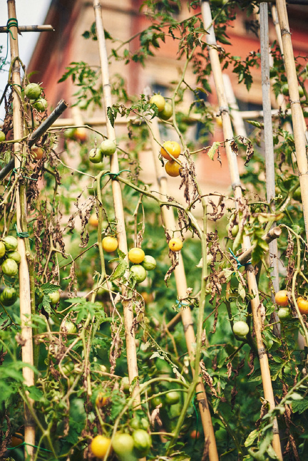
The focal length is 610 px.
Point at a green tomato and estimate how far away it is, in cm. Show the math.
Position in the image: (141, 442)
Endpoints: (140, 429), (143, 456)
Apparent span = √((143 − 140)² + (456 − 429)²) = 27 px
True span ≈ 4.8 cm
Distance from the camera = focal length × true span / apparent span = 610 × 4.8 / 27 = 108.4 cm
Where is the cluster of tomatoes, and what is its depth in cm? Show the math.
Position in the image: (167, 146)
Endpoints: (160, 94), (175, 176)
Apparent span = √((175 − 160)² + (176 − 94)²) = 83 px
True span ≈ 17.7 cm
Distance from the camera = focal length × true span / apparent span = 610 × 17.7 / 83 = 130.1 cm
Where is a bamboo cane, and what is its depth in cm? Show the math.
Position in the image: (184, 312)
Endpoints: (154, 121), (214, 460)
Apparent span = √((214 − 154)² + (460 − 121)²) = 344 px
True span ≈ 82.4 cm
Distance from the camera = focal length × true span / apparent span = 610 × 82.4 / 344 = 146.1 cm
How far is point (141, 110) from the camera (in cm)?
134.4
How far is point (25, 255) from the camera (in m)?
1.237
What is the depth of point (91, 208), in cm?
126.0
